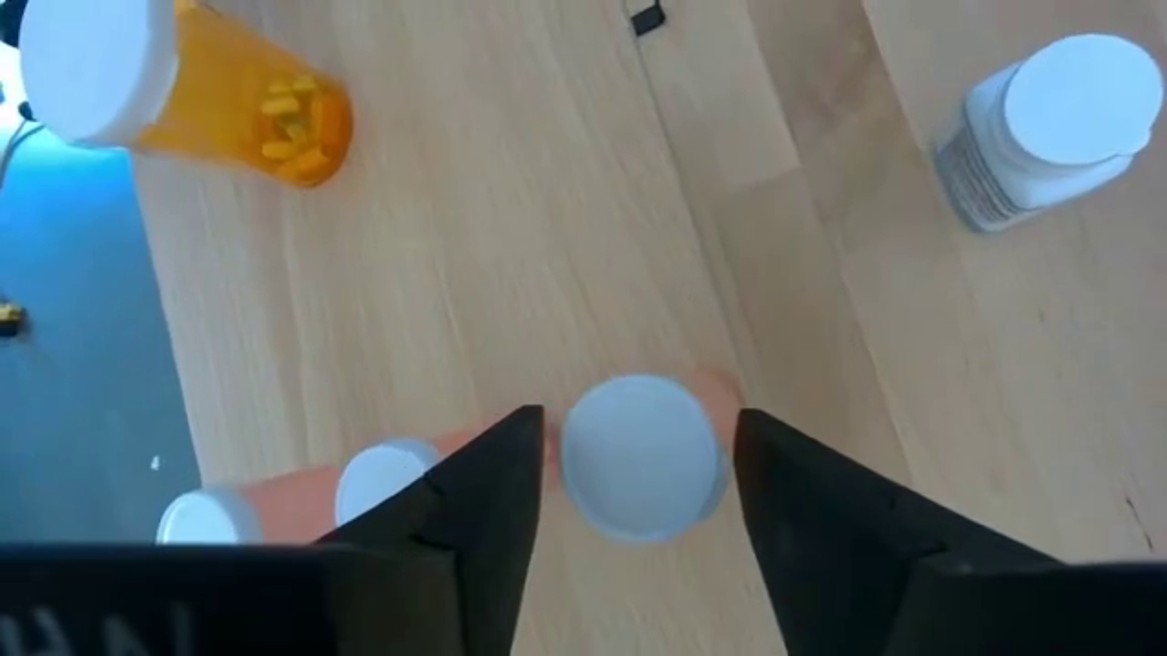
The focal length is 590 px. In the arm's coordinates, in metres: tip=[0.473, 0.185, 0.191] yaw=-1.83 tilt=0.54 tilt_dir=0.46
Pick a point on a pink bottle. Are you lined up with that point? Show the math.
Pink bottle: at (639, 458)
Going straight down, the gripper lands at: (643, 435)
Error right in the picture ≈ 0.004 m
Error up in the picture ≈ -0.002 m
Picture right, in the arm's axes = (cos(yaw), sin(yaw)) = (cos(-1.83), sin(-1.83)) = (-0.256, -0.967)
Picture up, in the arm's axes = (-sin(yaw), cos(yaw)) = (0.967, -0.256)
Move = error right × picture right + error up × picture up = 0.004 × (-0.256, -0.967) + (-0.002) × (0.967, -0.256) = (-0.003, -0.003) m
New position = tip + move = (0.473, 0.185) + (-0.003, -0.003) = (0.470, 0.182) m
Length of the move = √((-0.003)² + (-0.003)²) = 0.004 m
Lined up (within 0.02 m)? 0.004 < 0.02, so yes
